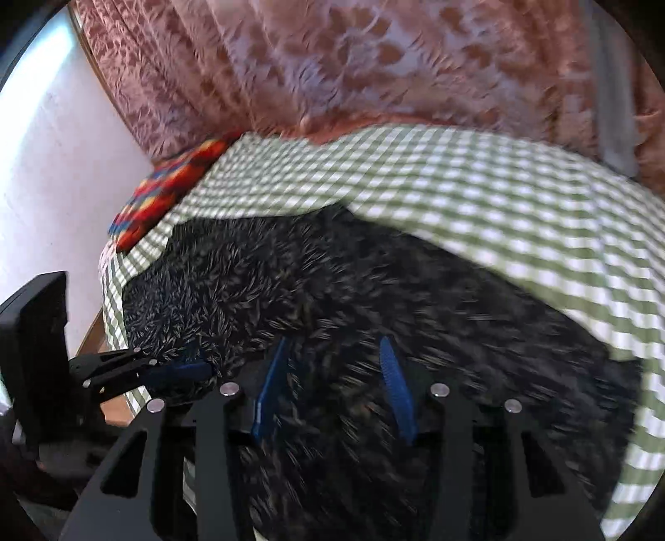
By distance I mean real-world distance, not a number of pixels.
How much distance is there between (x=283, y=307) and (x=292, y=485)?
0.131 meters

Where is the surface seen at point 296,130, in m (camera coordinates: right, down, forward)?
(-0.076, -0.316, 0.477)

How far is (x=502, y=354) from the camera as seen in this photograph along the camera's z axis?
119 mm

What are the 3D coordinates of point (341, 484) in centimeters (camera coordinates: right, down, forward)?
(0.5, 11.0, 10.4)

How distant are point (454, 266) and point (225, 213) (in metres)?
0.338

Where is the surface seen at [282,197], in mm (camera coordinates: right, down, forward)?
(-65, -106, 320)

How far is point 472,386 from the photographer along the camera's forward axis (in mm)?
117

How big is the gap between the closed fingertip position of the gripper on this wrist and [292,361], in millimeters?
48

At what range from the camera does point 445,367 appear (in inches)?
5.10

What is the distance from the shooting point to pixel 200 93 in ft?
1.613

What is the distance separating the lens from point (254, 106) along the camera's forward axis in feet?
1.483

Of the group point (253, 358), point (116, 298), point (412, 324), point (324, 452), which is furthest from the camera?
point (116, 298)

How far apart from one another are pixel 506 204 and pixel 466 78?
0.228m

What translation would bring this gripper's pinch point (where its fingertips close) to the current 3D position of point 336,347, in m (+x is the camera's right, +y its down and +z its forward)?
(0.002, 0.008, 0.032)

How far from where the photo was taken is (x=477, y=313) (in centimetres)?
13.7

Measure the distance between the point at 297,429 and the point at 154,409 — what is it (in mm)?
93

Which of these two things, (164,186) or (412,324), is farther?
(164,186)

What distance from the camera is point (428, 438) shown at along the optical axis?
0.199ft

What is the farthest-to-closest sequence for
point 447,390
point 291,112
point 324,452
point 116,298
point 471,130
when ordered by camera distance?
point 291,112
point 116,298
point 471,130
point 324,452
point 447,390

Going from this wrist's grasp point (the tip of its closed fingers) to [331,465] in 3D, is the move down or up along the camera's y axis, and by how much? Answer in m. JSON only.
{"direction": "down", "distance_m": 0.066}

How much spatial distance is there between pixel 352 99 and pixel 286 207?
0.277 m

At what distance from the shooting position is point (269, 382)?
0.275ft

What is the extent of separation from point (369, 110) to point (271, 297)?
0.407 metres

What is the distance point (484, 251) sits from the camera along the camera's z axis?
17.9 centimetres

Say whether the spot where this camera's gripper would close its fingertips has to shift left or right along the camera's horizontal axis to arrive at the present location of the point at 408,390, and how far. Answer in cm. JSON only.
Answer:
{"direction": "right", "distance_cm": 2.5}

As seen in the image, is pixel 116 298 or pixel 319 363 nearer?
pixel 319 363
